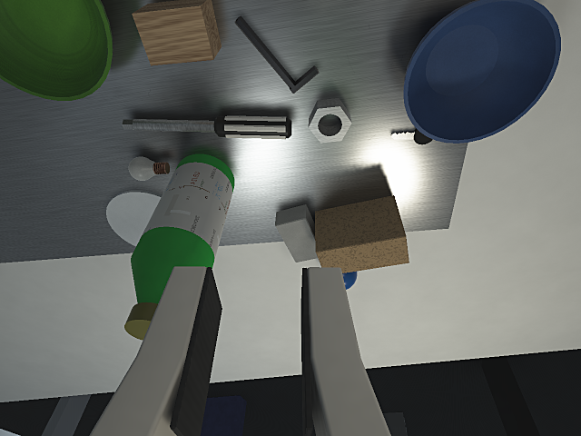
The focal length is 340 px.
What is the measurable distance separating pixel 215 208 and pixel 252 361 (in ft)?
1.51

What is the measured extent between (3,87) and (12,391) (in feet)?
2.87

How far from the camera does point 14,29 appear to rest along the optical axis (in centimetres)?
25.7

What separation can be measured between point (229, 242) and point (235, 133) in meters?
0.17

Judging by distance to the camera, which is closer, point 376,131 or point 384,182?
point 376,131

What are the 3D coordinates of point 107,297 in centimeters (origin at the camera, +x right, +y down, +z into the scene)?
(-28.3, 12.3, 52.0)

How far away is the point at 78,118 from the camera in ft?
1.02

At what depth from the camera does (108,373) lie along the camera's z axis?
723 mm

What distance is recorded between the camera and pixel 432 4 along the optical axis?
9.41 inches

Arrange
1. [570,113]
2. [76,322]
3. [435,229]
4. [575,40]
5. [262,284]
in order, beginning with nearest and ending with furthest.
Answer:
1. [575,40]
2. [570,113]
3. [435,229]
4. [262,284]
5. [76,322]

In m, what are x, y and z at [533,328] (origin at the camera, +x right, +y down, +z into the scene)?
(0.381, 0.173, 0.527)

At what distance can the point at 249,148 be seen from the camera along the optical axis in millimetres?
326

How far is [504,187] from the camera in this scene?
34.7 centimetres

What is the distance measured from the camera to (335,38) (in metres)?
0.26

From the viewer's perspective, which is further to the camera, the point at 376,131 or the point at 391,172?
the point at 391,172

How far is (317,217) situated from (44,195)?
0.31 meters

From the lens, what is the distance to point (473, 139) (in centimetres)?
26.6
